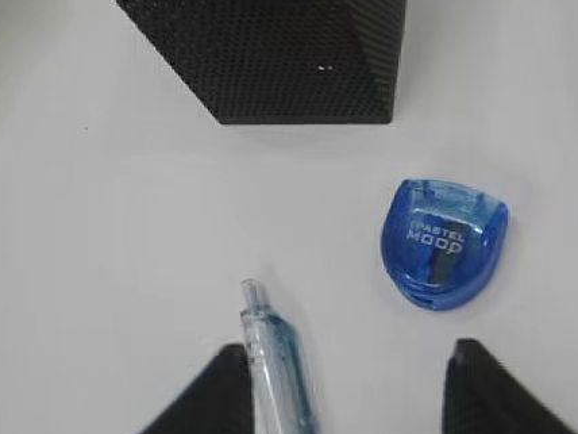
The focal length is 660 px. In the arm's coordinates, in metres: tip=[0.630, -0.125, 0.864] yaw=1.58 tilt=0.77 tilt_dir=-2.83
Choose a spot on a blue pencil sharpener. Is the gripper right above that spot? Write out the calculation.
Blue pencil sharpener: at (444, 244)
Going straight down, the gripper lands at: (422, 388)
Gap right in the image: about 0.010 m
Gap up in the image: about 0.043 m
Image right, in the arm's axes = (cos(yaw), sin(yaw)) = (cos(1.58), sin(1.58)) = (-0.009, 1.000)
Image up, in the arm's axes = (-sin(yaw), cos(yaw)) = (-1.000, -0.009)
Move = gap right * image right + gap up * image up = 0.010 * (-0.009, 1.000) + 0.043 * (-1.000, -0.009) = (-0.043, 0.010) m
Goal = tip + move = (0.630, -0.125) + (-0.043, 0.010) = (0.587, -0.115) m
Length of the move = sqrt((-0.043)^2 + 0.010^2) = 0.044 m
Lined up (within 0.02 m)? 0.044 >= 0.02, so no
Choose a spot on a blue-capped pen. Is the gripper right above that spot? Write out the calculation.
Blue-capped pen: at (282, 384)
Going straight down, the gripper lands at: (422, 388)
Gap right in the image: about -0.044 m
Gap up in the image: about 0.002 m
Image right, in the arm's axes = (cos(yaw), sin(yaw)) = (cos(1.58), sin(1.58)) = (-0.009, 1.000)
Image up, in the arm's axes = (-sin(yaw), cos(yaw)) = (-1.000, -0.009)
Move = gap right * image right + gap up * image up = -0.044 * (-0.009, 1.000) + 0.002 * (-1.000, -0.009) = (-0.002, -0.044) m
Goal = tip + move = (0.630, -0.125) + (-0.002, -0.044) = (0.628, -0.169) m
Length of the move = sqrt((-0.002)^2 + (-0.044)^2) = 0.044 m
Lined up (within 0.02 m)? 0.044 >= 0.02, so no
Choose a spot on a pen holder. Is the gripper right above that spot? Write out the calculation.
Pen holder: at (268, 4)
Going straight down, the gripper lands at: (422, 388)
Gap right in the image: about -0.032 m
Gap up in the image: about 0.106 m
Image right, in the arm's axes = (cos(yaw), sin(yaw)) = (cos(1.58), sin(1.58)) = (-0.009, 1.000)
Image up, in the arm's axes = (-sin(yaw), cos(yaw)) = (-1.000, -0.009)
Move = gap right * image right + gap up * image up = -0.032 * (-0.009, 1.000) + 0.106 * (-1.000, -0.009) = (-0.106, -0.033) m
Goal = tip + move = (0.630, -0.125) + (-0.106, -0.033) = (0.524, -0.158) m
Length of the move = sqrt((-0.106)^2 + (-0.033)^2) = 0.111 m
Lined up (within 0.02 m)? 0.111 >= 0.02, so no
